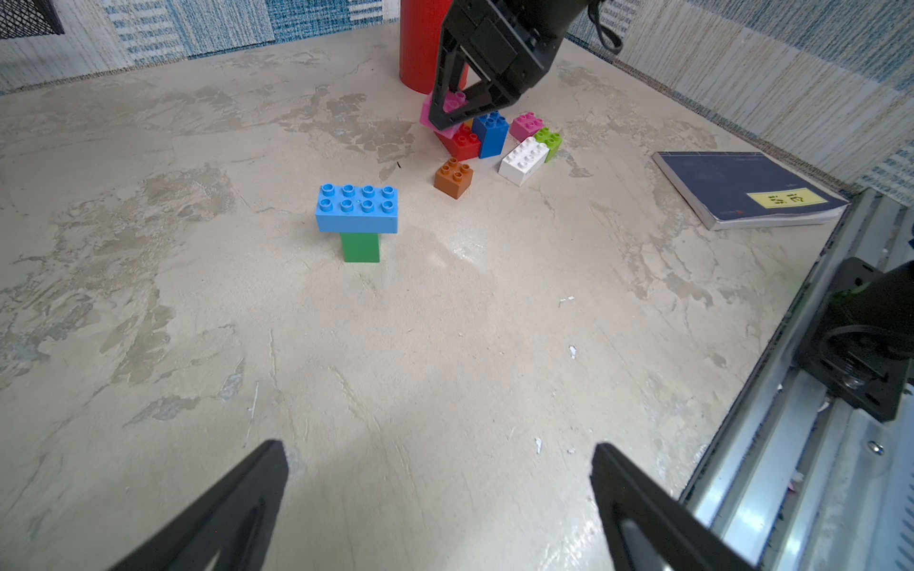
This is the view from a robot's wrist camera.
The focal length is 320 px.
<question>What direction, left or right, puts the gripper in line with the orange brick located at (455, 173)? Answer in a sentence.</question>
<answer>Relative to the gripper, the orange brick located at (455, 173) is on the right.</answer>
<question>Relative to the gripper's current aim, how far over and up or down is the blue brick located at (353, 209), in inches? Answer in a sentence.</question>
<answer>To face the blue brick located at (353, 209) head-on, the hand should translate 2.7 in left and 0.8 in up.</answer>
<question>remaining TCP advance to the blue brick located at (353, 209), in inches? Answer in a sentence.</question>
<answer>The approach depth from the fingertips to the blue brick located at (353, 209) is about 7.2 in.</answer>
<question>Ignoring left-right and up-down, how far ahead of the fingers along the gripper's axis is the orange brick located at (455, 173), in inches? Answer in a sentence.</question>
<answer>The approach-axis offset between the TCP and the orange brick located at (455, 173) is 11.4 in.</answer>
